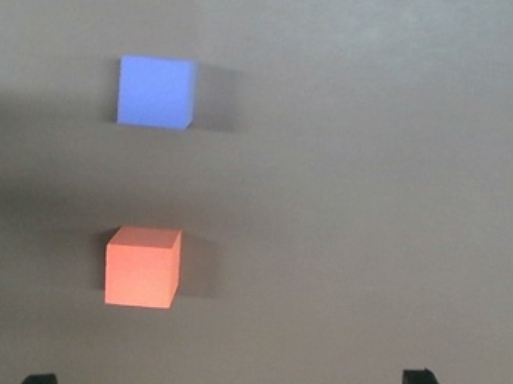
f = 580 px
Is the orange block near x=143, y=268's pixel x-coordinate greater than half the image width? Answer in JSON.
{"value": "no"}
If I slice the image with a vertical cut through the gripper, which piece, right or left, would contain the orange block near x=143, y=268? Answer in JSON.
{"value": "left"}
